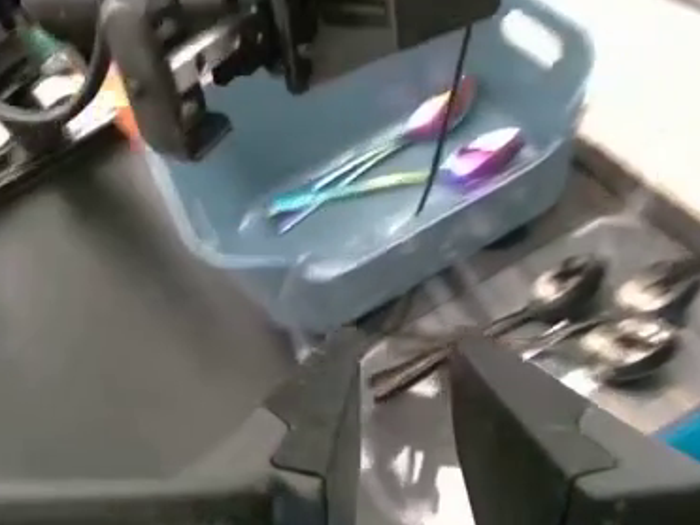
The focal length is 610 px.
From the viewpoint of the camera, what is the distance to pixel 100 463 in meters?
0.42

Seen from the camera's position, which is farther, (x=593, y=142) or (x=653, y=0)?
(x=653, y=0)

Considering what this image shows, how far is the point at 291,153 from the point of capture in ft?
1.69

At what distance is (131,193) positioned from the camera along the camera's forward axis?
0.59 m

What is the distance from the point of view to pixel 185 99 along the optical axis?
0.648 feet

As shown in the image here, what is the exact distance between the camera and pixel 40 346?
499 mm

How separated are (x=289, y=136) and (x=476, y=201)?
0.625 ft

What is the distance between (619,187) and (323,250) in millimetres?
223

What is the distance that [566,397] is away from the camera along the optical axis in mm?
78

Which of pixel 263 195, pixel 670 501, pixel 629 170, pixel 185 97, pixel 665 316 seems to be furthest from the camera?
pixel 263 195

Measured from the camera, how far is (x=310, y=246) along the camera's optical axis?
485mm

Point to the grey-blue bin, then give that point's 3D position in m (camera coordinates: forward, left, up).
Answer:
(361,170), at (0.520, -0.010, 0.077)

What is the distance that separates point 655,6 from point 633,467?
62.6 cm

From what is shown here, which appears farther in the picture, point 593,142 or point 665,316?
point 593,142

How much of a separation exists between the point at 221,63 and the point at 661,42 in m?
0.47

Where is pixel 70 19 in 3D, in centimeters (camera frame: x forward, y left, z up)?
(27.2, 12.5, 10.9)

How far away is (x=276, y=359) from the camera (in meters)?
0.43

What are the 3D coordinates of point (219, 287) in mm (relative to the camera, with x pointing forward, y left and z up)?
(488, 104, -20)
